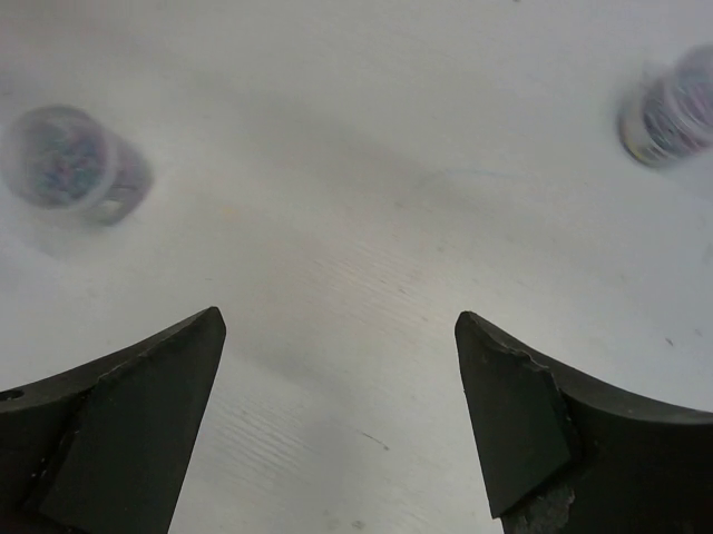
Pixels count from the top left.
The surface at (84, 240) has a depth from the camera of 27.8 cm.
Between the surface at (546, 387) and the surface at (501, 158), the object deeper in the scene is the surface at (501, 158).
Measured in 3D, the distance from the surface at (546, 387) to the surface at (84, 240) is 29.0 cm.
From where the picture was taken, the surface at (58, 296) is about 27.2 cm away.
